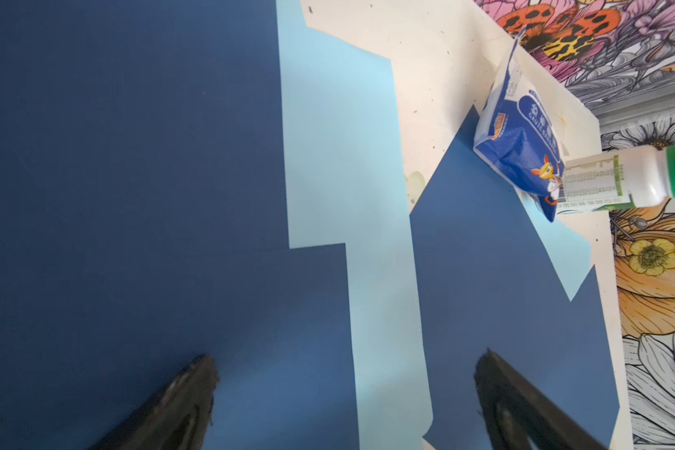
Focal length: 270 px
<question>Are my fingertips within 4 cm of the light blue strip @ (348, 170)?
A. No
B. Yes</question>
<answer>A.</answer>
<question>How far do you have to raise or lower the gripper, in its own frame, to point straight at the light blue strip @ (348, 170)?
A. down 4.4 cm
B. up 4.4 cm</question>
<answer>B.</answer>
